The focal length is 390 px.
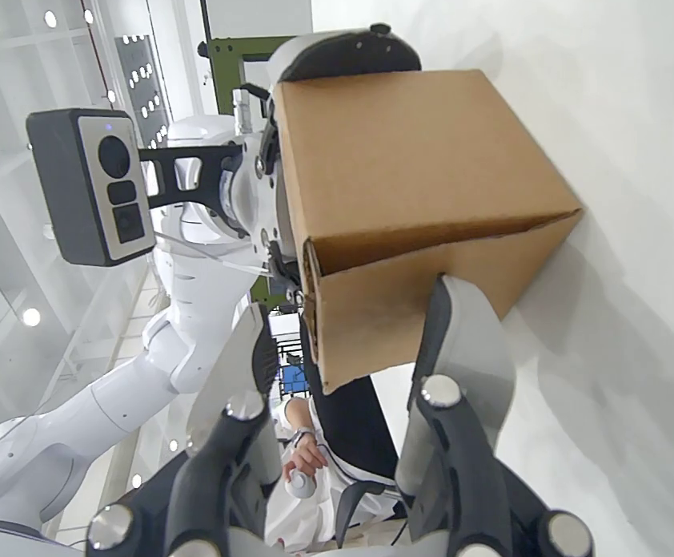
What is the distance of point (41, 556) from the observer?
14.68 inches

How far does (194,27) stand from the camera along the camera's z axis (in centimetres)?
554.1

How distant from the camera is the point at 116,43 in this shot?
5.849 metres

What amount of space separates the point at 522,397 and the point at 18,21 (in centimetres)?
677.1

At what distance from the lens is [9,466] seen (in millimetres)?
453

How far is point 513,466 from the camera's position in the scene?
0.157 meters

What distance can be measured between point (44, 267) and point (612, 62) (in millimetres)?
6108

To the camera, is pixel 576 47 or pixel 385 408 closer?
pixel 576 47

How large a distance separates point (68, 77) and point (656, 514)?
23.826 ft

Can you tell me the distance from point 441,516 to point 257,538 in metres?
0.034

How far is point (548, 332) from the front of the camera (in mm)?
123

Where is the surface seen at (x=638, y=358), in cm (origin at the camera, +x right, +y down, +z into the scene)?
(7.6, 2.0, 8.7)

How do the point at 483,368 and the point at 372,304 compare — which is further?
the point at 372,304

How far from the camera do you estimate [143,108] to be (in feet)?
20.741

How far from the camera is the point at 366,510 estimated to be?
0.863 m

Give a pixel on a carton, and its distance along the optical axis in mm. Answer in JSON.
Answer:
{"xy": [406, 165], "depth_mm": 114}

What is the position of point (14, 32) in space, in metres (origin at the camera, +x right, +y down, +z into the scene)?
(-3.888, -2.969, 4.579)

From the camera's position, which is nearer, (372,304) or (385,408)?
(372,304)
